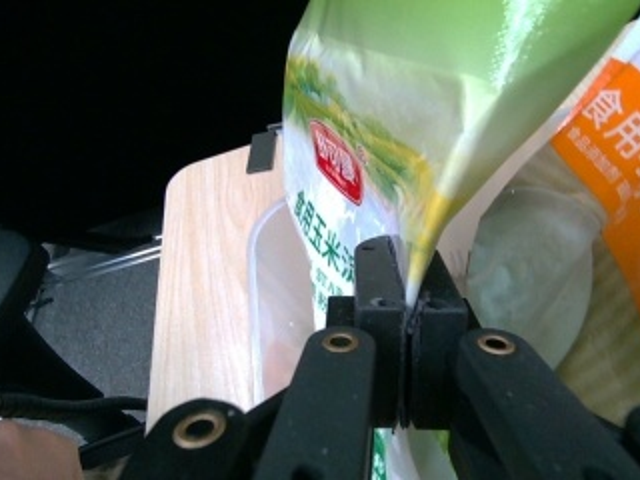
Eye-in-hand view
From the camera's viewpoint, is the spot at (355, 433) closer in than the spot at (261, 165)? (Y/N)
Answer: Y.
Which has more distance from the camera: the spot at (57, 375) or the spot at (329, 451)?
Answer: The spot at (57, 375).
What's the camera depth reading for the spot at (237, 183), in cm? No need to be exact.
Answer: Roughly 35 centimeters.
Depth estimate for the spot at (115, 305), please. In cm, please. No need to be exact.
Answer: Roughly 118 centimeters.
